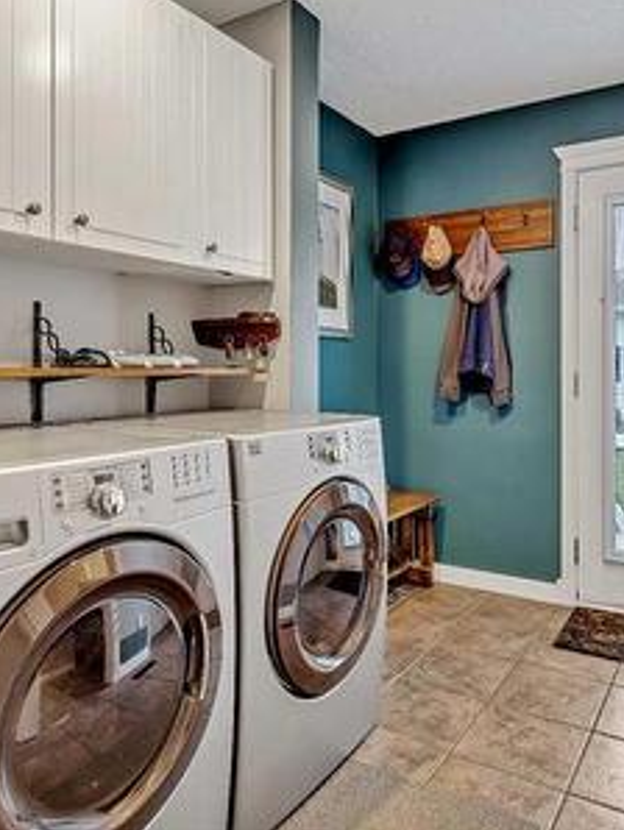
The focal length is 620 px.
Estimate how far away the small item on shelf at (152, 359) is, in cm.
187.4
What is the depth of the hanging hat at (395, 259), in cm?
337.7
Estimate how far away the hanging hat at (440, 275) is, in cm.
329.5
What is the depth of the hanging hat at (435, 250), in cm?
324.4
